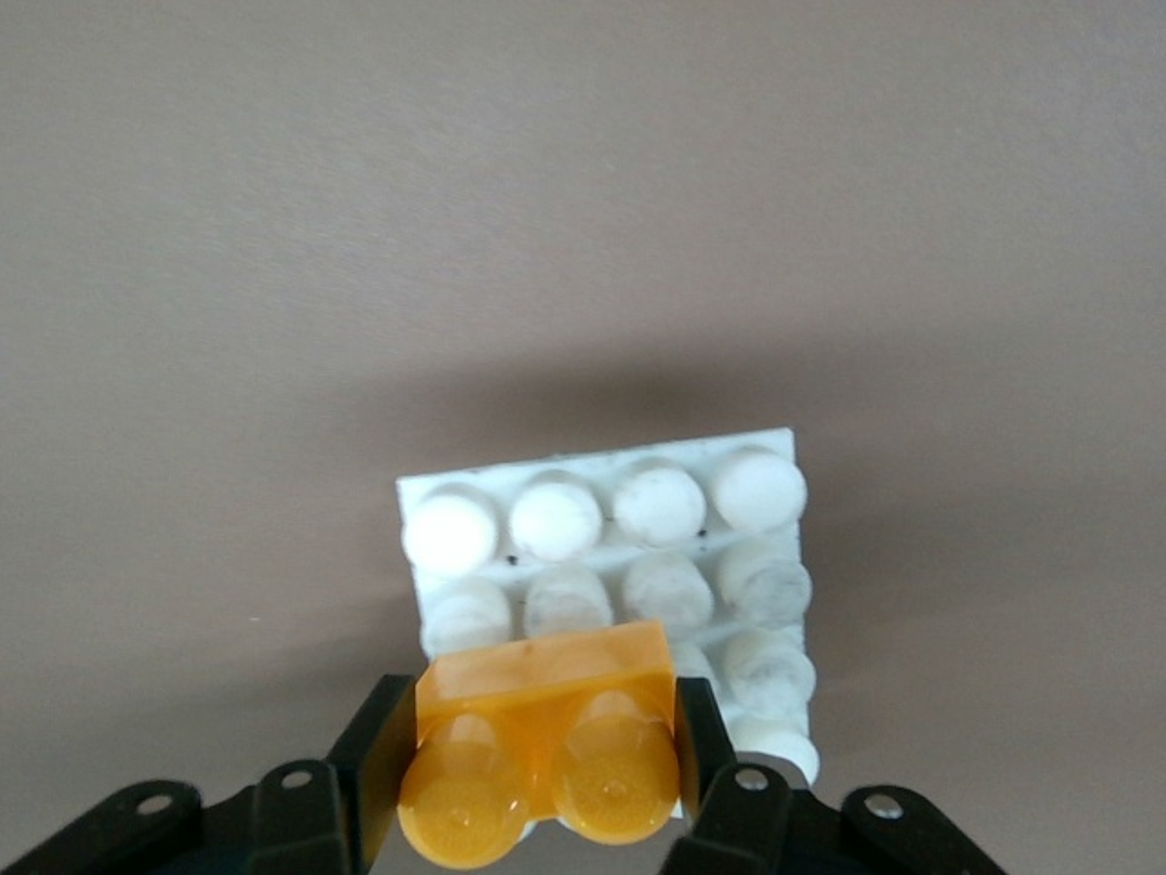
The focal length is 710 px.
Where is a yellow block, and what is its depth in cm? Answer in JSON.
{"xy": [549, 731], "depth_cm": 15.1}
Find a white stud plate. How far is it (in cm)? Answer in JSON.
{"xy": [602, 520], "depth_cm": 22.8}
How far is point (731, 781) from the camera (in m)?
0.113
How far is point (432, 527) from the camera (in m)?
0.211
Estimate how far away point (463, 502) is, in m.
0.213
